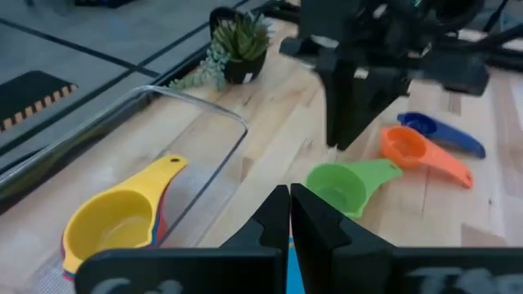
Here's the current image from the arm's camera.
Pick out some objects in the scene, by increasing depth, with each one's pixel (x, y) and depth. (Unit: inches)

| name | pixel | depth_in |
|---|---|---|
| yellow measuring cup | [128, 214] | 10.7 |
| green measuring cup | [347, 188] | 12.4 |
| orange measuring cup | [407, 148] | 14.6 |
| blue measuring cup | [435, 130] | 15.6 |
| clear plastic container | [209, 135] | 15.8 |
| potted succulent plant | [236, 52] | 17.1 |

